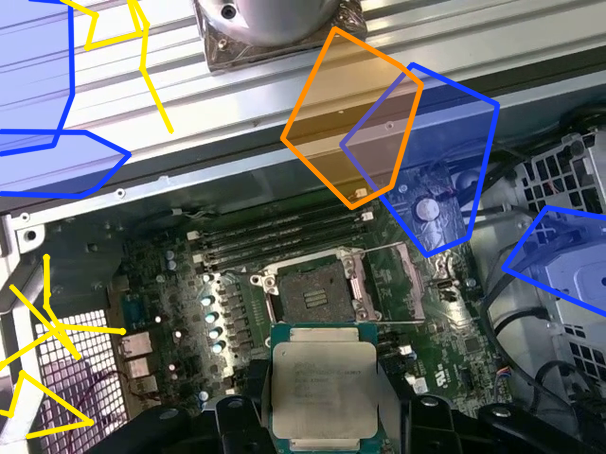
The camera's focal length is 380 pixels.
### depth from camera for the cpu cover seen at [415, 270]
32.7 cm

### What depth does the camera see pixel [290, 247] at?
33.0 cm

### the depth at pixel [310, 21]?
34.3 cm

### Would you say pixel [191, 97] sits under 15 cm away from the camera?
no

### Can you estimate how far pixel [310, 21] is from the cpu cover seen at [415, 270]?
24.6 cm

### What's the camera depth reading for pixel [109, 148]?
36.2 cm

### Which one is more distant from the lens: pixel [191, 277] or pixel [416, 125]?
pixel [191, 277]

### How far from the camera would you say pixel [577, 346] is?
31.7 cm

